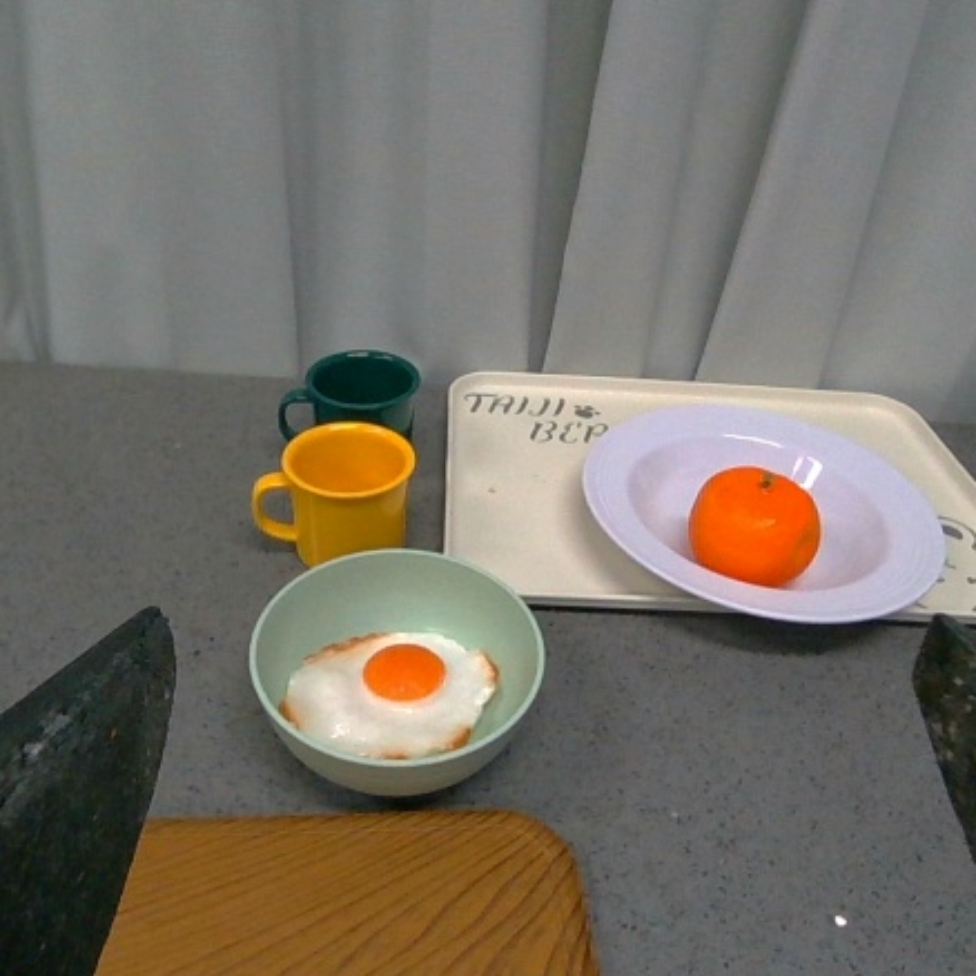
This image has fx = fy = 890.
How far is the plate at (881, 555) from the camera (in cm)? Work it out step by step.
Actual size: about 22.3 cm
Edges: (589, 456), (938, 572)
Size in pixels = sqrt((938 - 589)^2 + (572 - 456)^2) = 368 px
Distance = focal length * actual size / size in pixels = 890 * 22.3 / 368 = 53.9 cm
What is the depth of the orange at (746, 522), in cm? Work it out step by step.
Actual size: about 7.3 cm
Edges: (693, 504), (815, 545)
Size in pixels = sqrt((815 - 693)^2 + (545 - 504)^2) = 129 px
Distance = focal length * actual size / size in pixels = 890 * 7.3 / 129 = 50.4 cm
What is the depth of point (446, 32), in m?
0.583
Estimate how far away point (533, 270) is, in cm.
69.0
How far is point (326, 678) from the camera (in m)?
0.430
